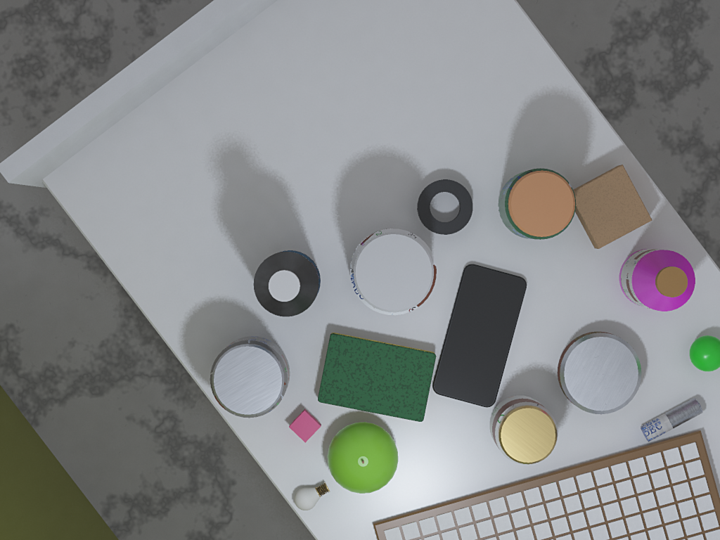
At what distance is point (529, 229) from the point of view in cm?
207.6

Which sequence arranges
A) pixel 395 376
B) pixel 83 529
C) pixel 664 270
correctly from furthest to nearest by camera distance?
pixel 83 529 → pixel 395 376 → pixel 664 270

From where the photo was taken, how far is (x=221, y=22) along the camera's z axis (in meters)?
2.042

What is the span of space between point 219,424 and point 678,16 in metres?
0.856

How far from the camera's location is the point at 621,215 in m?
2.156

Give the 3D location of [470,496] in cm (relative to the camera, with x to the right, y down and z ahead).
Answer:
(11.6, 23.8, 218.9)

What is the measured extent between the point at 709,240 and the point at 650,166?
5.24 inches

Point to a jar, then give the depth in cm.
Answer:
[393, 271], 206.3 cm

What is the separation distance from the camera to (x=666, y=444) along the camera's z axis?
7.175ft

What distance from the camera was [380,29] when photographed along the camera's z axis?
2.191 m

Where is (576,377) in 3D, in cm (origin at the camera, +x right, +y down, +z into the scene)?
(22.4, 11.2, 216.4)

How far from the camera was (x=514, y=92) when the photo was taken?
86.32 inches

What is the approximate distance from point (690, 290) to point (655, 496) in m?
0.246

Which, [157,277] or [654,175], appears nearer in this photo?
[157,277]

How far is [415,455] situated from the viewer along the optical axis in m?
2.200

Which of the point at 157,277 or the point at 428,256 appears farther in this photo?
the point at 157,277

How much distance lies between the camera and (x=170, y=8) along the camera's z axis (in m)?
2.903

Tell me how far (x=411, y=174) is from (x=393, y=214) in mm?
46
